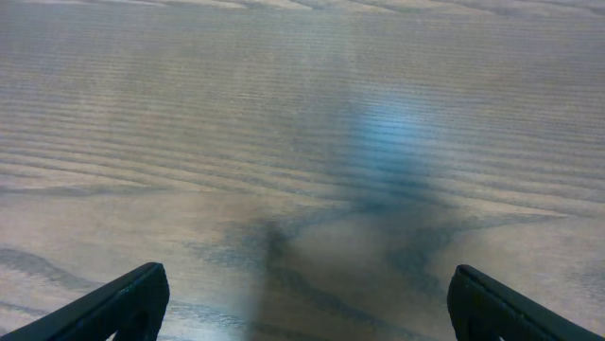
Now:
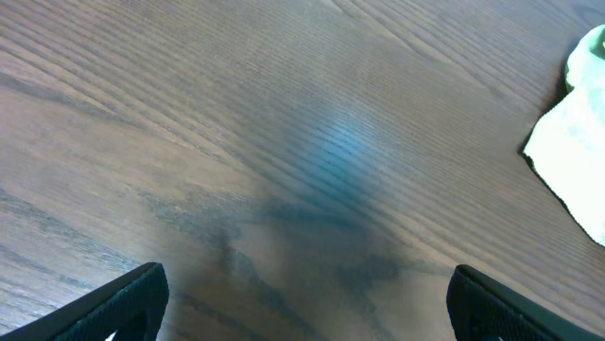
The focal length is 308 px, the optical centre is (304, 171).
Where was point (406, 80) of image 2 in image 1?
[396, 43]
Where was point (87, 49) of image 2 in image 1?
[109, 141]
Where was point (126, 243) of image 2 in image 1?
[187, 292]
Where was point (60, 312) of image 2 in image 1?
on the gripper
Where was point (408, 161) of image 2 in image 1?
[426, 122]
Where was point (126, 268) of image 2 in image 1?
[193, 313]
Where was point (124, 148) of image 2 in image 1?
[161, 211]
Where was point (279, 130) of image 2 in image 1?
[287, 143]
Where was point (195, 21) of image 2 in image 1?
[184, 79]
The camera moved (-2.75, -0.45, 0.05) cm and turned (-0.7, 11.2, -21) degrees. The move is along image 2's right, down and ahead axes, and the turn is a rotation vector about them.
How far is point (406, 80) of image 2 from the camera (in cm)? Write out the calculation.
Match in image 1: (396, 43)
Lens distortion: small
Without the rotation = (396, 43) rotated by (0.7, -11.2, 21) degrees = (373, 74)
Parallax in x = 373 − 406 = -33 px
Pixels from centre = 373 − 304 = 69 px
Depth = (focal length × move right − pixels from centre × move ahead) ÷ parallax = (308 × (-2.75) − 69 × 0.05) ÷ (-33) = (-847 − 3.45) ÷ (-33) = -850.45 ÷ (-33) = 25.8 cm
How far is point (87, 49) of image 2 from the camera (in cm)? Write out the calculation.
Match in image 1: (109, 141)
Lens distortion: small
Without the rotation = (109, 141) rotated by (0.7, -11.2, 21) degrees = (42, 41)
Parallax in x = 42 − 87 = -45 px
Pixels from centre = 42 − 304 = -262 px
Depth = (focal length × move right − pixels from centre × move ahead) ÷ parallax = (308 × (-2.75) − (-262) × 0.05) ÷ (-45) = (-847 − (-13.1)) ÷ (-45) = -833.9 ÷ (-45) = 18.5 cm
